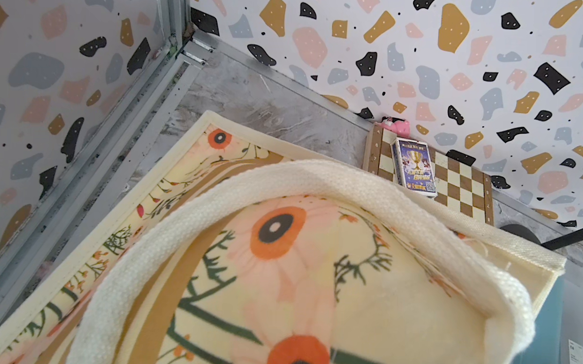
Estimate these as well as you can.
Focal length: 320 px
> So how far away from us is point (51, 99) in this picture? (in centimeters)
38.7
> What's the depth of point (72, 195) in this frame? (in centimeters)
41.9
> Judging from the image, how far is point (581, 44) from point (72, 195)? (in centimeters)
64.5
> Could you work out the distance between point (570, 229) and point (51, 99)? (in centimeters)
89.2
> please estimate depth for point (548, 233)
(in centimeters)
56.8
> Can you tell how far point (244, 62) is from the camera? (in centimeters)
55.4
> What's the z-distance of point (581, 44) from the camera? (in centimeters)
36.9
